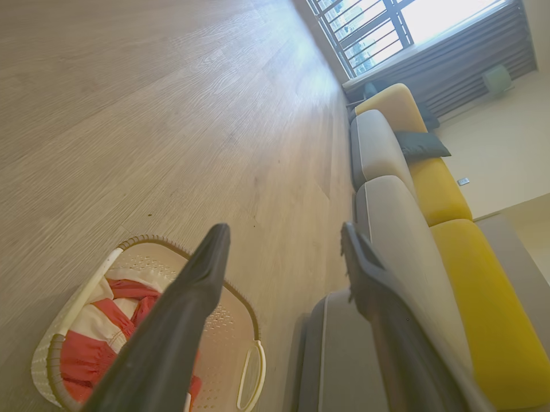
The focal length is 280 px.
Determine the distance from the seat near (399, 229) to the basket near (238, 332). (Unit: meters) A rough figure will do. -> 1.2 m
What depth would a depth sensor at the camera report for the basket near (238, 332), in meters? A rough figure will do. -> 0.5 m
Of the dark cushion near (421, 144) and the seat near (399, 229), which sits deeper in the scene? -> The dark cushion
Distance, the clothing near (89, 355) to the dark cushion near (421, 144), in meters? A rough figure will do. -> 3.0 m
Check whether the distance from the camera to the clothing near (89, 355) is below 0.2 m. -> No
